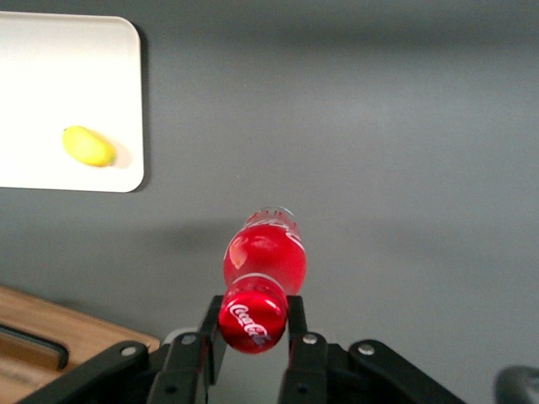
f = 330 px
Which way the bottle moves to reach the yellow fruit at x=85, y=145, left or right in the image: left.
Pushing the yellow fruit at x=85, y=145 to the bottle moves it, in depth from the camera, closer
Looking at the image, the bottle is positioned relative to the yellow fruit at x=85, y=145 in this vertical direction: down.
